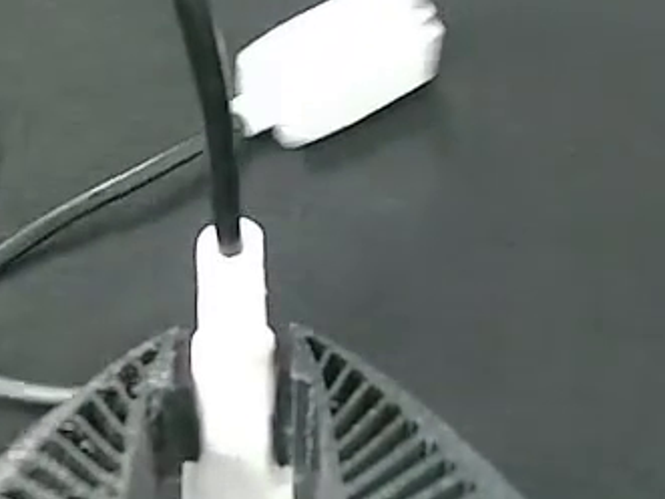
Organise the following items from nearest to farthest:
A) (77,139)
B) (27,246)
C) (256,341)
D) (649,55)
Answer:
1. (256,341)
2. (27,246)
3. (77,139)
4. (649,55)

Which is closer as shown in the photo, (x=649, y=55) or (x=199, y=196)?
(x=199, y=196)

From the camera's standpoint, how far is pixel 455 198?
0.242 m

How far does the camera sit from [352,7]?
24.1 cm

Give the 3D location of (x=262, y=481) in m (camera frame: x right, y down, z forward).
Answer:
(-0.010, 0.033, 0.129)

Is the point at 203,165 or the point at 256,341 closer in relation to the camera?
the point at 256,341

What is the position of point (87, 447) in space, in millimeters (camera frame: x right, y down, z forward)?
(-28, 23, 105)

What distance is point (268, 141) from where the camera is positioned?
25.0 cm

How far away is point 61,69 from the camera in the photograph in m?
0.262

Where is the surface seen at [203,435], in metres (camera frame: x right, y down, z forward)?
(-0.018, 0.026, 0.125)

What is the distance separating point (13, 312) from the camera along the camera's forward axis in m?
0.217

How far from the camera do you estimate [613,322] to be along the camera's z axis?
0.223 meters

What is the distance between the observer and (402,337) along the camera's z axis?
21.8 centimetres

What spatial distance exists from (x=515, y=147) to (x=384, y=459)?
164 millimetres

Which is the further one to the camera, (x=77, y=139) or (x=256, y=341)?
(x=77, y=139)

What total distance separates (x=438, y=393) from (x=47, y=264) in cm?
10.1

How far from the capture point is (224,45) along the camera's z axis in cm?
26.9

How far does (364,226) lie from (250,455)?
0.378ft

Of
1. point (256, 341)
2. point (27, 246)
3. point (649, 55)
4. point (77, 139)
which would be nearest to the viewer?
point (256, 341)

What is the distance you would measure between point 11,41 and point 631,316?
0.624 ft

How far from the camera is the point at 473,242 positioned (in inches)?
9.23

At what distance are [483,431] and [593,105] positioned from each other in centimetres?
10.7

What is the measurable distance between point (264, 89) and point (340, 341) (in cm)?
7.1
